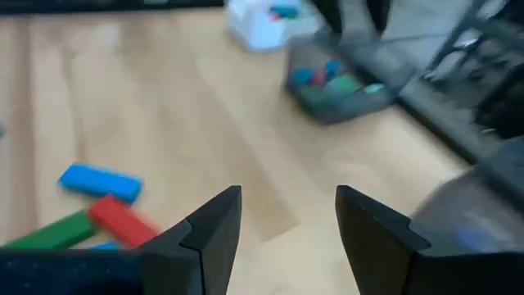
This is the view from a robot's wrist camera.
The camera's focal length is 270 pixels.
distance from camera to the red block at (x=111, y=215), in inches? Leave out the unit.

10.1

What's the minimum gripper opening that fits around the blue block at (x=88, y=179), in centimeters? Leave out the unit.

3.0

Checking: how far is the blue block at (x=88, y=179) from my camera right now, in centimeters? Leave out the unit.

27.6

